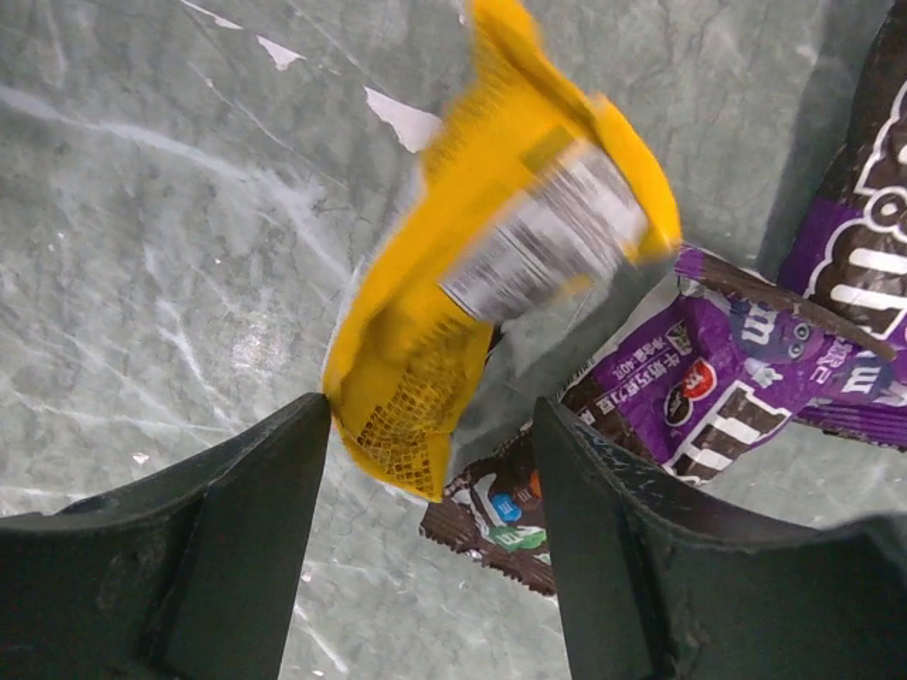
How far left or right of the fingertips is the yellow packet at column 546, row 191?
right 15 mm
